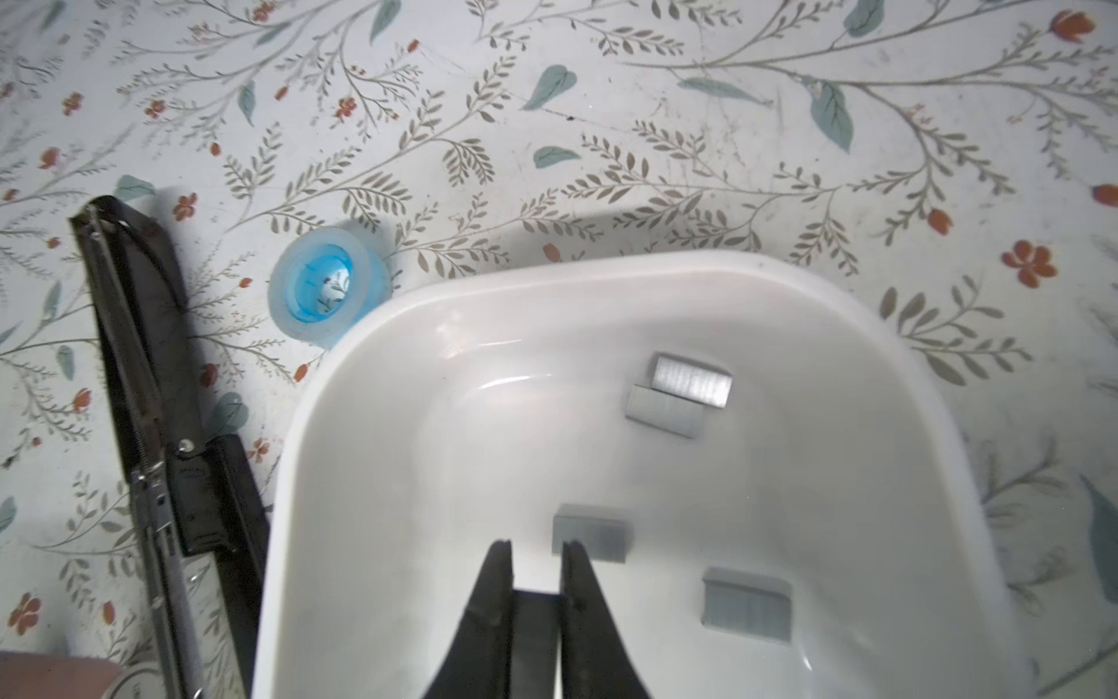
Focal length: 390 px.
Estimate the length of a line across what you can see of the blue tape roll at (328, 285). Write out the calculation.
Real size ~ 5.4 cm
Opposite edges: (276, 324), (370, 243)
Apparent size = sqrt((370 - 276)**2 + (324 - 243)**2) = 124 px
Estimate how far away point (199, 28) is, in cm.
26.2
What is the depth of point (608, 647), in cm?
6.2
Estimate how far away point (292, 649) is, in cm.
10.2
